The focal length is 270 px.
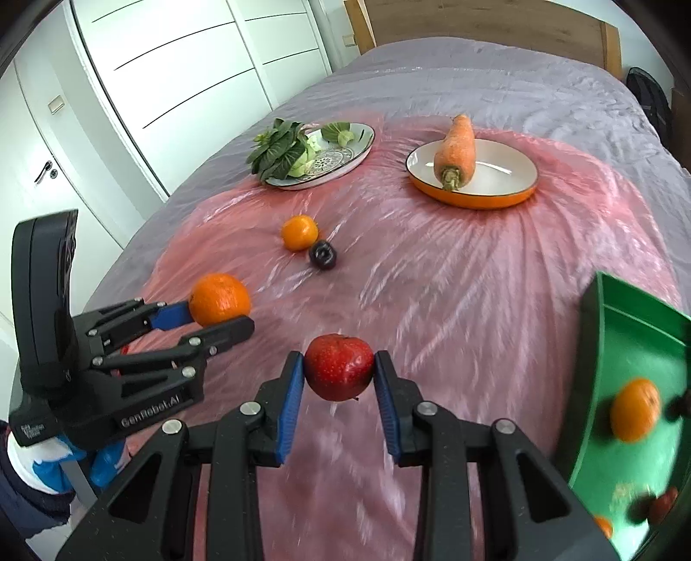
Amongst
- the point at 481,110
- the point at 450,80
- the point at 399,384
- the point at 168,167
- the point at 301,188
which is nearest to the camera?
the point at 399,384

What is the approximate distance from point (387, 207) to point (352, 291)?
11.4 centimetres

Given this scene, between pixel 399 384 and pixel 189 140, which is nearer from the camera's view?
pixel 399 384

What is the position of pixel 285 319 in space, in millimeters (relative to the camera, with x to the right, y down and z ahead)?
(-44, 26, 221)

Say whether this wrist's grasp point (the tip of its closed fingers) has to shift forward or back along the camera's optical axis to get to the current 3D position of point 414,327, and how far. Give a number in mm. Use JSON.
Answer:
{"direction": "forward", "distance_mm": 53}

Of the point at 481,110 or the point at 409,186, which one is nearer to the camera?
the point at 409,186

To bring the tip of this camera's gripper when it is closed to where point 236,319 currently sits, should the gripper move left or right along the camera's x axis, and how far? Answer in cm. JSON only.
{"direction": "left", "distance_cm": 6.7}

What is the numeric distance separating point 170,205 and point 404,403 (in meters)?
0.61

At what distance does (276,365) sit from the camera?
195 millimetres

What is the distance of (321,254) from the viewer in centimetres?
24.2

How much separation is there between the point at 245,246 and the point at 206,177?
13.59 inches

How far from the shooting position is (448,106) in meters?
0.41

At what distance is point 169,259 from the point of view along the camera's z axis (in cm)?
31.9

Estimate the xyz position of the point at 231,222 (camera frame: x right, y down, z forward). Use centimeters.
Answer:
(-14.0, -8.9, 32.5)

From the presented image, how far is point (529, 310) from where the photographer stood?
15.4cm

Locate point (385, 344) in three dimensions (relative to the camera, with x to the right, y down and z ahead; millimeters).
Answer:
(33, 38, 181)

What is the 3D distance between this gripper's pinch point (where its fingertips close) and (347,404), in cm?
5.1

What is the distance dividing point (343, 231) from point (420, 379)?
0.17m

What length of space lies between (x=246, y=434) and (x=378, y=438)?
10.6 cm

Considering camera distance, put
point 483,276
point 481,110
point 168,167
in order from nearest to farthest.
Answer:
point 483,276
point 481,110
point 168,167

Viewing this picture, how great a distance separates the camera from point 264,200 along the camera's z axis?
1.144 feet

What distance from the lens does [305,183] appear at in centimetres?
33.7

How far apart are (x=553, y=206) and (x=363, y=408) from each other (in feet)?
0.88

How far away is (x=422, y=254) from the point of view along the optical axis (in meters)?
0.22

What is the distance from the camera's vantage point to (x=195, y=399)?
0.350 ft

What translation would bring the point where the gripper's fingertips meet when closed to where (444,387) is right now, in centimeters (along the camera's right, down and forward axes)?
(6.6, 2.5, 2.0)

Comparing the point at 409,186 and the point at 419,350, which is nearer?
the point at 419,350
